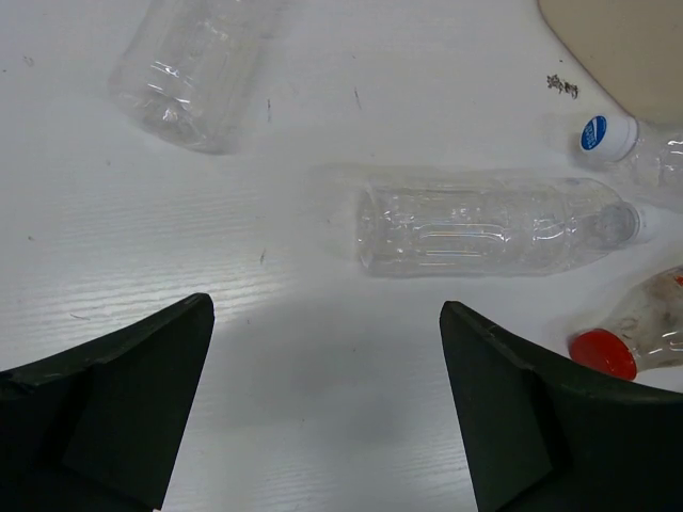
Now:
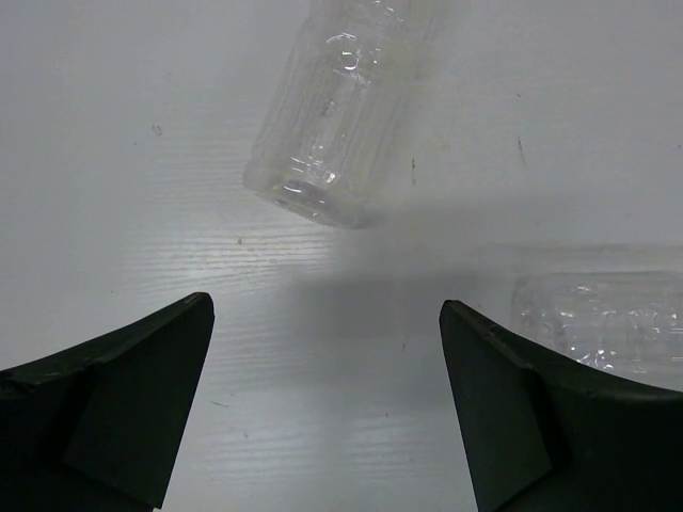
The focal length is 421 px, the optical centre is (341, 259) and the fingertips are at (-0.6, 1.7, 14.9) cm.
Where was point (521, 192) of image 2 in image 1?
[359, 127]
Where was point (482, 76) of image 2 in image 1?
[324, 41]
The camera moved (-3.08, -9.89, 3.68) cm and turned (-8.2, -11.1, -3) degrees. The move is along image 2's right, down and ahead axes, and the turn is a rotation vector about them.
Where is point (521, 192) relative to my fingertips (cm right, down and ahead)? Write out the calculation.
Match in image 1: (359, 127)
Lens distortion: small
Without the rotation = (359, 127) rotated by (8.2, 11.1, 3) degrees = (455, 55)
Parallax in y = 55 - 192 = -137 px
Pixels from centre = 55 - 259 = -204 px
Depth = (focal length * move down - pixels from centre * move ahead) / parallax = (421 * (-9.89) - (-204) * 3.68) / (-137) = (-4163.69 - (-750.72)) / (-137) = -3412.97 / (-137) = 24.9 cm
Right of the camera = (x - centre x) * depth / focal length = (521 - 341) * 24.9 / 421 = 10.6 cm
Down from the camera = (y - centre y) * depth / focal length = (192 - 259) * 24.9 / 421 = -4.0 cm
Offset = (right, down, depth) - fingertips = (10.6, -4.0, 24.9) - (-0.6, 1.7, 14.9) = (11.2, -5.7, 10.0) cm
Would closing now pinch that exact spot? no
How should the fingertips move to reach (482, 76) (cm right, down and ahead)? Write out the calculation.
Match in image 1: (324, 41)
Lens distortion: small
Without the rotation = (324, 41) rotated by (8.2, 11.1, 3) degrees = (423, -45)
Parallax in y = -45 - 76 = -121 px
Pixels from centre = -45 - 259 = -304 px
Depth = (focal length * move down - pixels from centre * move ahead) / parallax = (421 * (-9.89) - (-304) * 3.68) / (-121) = (-4163.69 - (-1118.72)) / (-121) = -3044.97 / (-121) = 25.2 cm
Right of the camera ≈ 8.5 cm
Down from the camera ≈ -11.1 cm
Offset = (right, down, depth) - fingertips = (8.5, -11.1, 25.2) - (-0.6, 1.7, 14.9) = (9.1, -12.8, 10.3) cm
Would closing now pinch that exact spot? no
